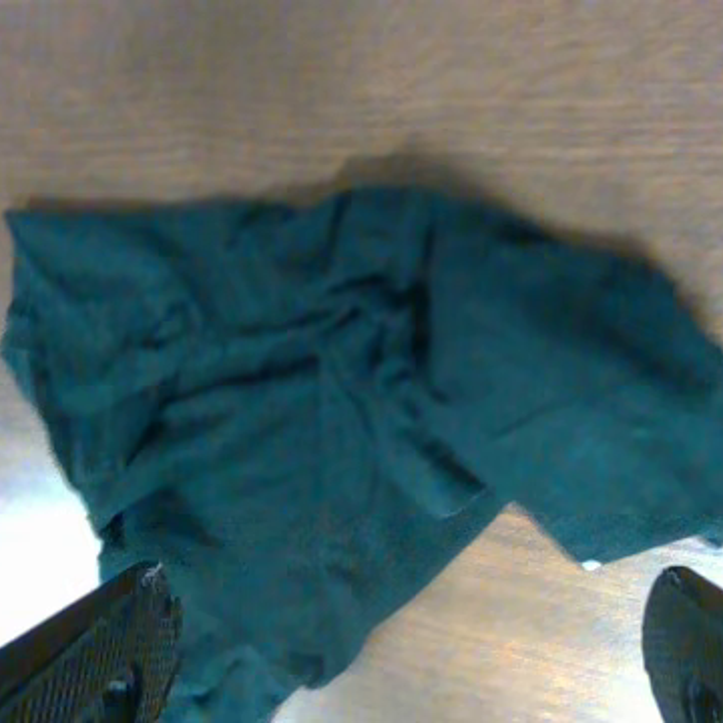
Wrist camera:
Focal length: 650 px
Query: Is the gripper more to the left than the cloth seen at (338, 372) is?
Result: No
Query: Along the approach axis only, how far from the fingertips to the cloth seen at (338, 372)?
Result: The cloth seen at (338, 372) is 9.5 inches ahead.
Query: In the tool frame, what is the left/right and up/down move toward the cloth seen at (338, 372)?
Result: Shift 1.6 inches left and 3.1 inches down.
